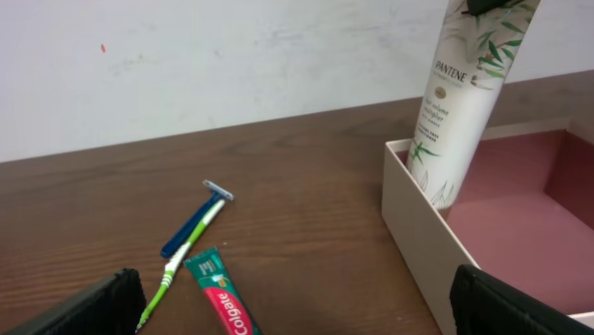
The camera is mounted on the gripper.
> If each half of the frame held a separate inventory, which half's inventory, left or right, would contain the toothpaste tube at pixel 204,266?
a) left
b) right
a) left
> Suppose someone pokes the toothpaste tube at pixel 204,266 so it slides right in the picture; does it go toward the centre or away from the centre of the frame?
a) toward the centre
b) away from the centre
a) toward the centre
